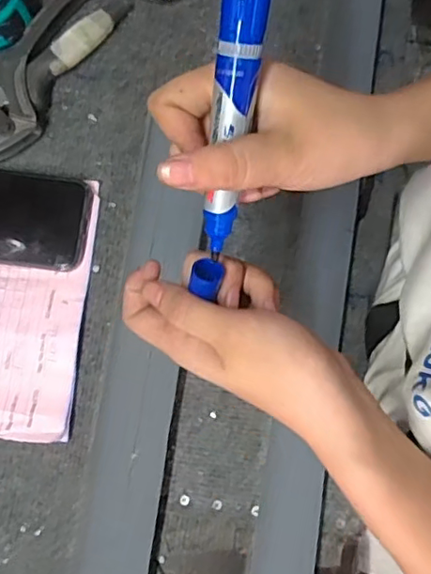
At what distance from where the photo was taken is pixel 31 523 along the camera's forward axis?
423 millimetres

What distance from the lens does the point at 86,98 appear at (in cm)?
45.8

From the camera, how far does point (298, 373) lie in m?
0.268

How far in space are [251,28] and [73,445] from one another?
323 mm

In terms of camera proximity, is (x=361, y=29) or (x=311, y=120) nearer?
(x=311, y=120)

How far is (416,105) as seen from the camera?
27.6 centimetres

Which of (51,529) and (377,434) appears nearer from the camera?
(377,434)

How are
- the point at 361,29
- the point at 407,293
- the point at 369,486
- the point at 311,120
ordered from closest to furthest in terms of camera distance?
the point at 311,120
the point at 369,486
the point at 407,293
the point at 361,29

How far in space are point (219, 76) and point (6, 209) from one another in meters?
0.263

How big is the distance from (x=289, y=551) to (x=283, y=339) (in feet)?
0.736

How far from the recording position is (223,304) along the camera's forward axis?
295 mm

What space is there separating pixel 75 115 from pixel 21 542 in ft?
1.060

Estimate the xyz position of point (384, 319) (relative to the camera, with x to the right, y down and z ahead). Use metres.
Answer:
(0.119, 0.023, 0.412)

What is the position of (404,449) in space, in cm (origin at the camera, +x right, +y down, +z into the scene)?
(9.5, 8.1, 29.9)

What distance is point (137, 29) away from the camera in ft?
1.528

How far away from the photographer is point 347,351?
440 millimetres

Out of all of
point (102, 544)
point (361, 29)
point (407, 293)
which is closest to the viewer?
point (407, 293)

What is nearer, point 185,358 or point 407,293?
point 185,358

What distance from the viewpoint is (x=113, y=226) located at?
44.9 cm

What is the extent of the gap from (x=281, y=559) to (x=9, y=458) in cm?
20.7

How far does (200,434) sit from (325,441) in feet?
0.558

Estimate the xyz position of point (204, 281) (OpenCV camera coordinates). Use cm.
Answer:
(-0.6, -0.3, 28.4)

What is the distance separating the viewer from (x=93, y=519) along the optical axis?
0.423 m
